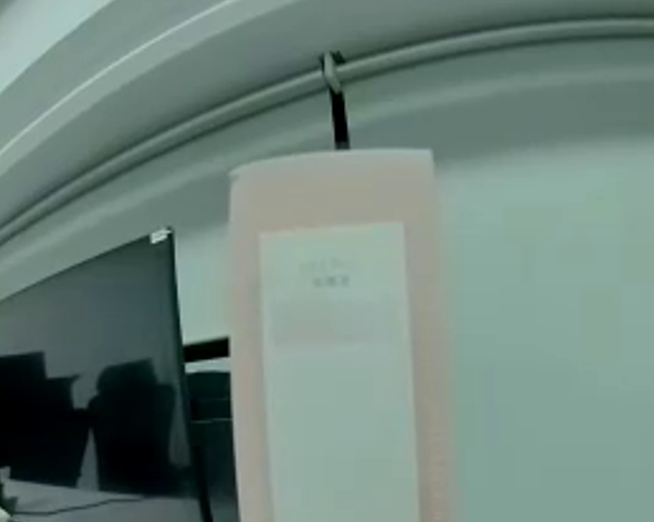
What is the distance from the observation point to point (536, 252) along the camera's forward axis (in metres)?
0.650

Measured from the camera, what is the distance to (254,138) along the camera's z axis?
0.970 metres

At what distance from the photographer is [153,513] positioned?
0.334 metres

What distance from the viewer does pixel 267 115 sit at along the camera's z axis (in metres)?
0.978

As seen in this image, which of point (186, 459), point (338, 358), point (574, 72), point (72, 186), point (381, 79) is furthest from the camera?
point (72, 186)

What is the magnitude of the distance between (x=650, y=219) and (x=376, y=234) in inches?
30.86

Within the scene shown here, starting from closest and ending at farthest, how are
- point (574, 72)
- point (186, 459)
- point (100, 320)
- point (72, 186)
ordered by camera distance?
point (186, 459)
point (100, 320)
point (574, 72)
point (72, 186)

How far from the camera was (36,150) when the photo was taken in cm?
104.3

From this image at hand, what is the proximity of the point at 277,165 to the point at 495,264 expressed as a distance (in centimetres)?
67.0

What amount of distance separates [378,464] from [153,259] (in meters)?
0.388

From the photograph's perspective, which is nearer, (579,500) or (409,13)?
(579,500)

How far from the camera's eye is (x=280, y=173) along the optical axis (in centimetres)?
8.0

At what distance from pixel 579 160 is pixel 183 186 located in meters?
0.924

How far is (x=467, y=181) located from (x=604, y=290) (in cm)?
33.1

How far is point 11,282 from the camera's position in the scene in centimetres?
127.7

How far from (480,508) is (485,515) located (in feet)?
0.058

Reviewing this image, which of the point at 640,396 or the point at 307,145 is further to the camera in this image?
the point at 307,145

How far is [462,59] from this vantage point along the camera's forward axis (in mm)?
824

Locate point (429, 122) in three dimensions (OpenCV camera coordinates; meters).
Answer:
(0.211, -0.299, 0.805)

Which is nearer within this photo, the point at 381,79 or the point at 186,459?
the point at 186,459

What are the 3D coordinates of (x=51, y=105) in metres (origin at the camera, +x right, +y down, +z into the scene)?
(-0.862, -0.529, 1.100)

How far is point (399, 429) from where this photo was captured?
6.3 centimetres

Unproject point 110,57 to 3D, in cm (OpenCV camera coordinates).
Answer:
(-60.1, -59.2, 100.0)
